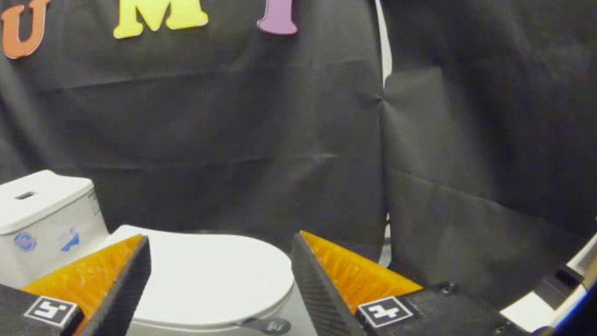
**How far away does the point at (79, 40) sit from the point where this was shot in inches? Roughly is fine.**
33 inches

**What distance separates the point at (378, 82) from the camera in inches? Roughly is fine.**
38 inches

**Give the depth of the point at (229, 137) relative to the camera. (in inches) Roughly is fine.**
43 inches

**Distance from camera to the point at (354, 18): does it exceed 20 inches? Write 1 for yes and 0 for no.**
1

**Find which of the point at (436, 199) and the point at (185, 86) lies farther from the camera.**
The point at (185, 86)

**What is the distance between the camera and the point at (413, 137) in inches? Roughly is fine.**
35 inches

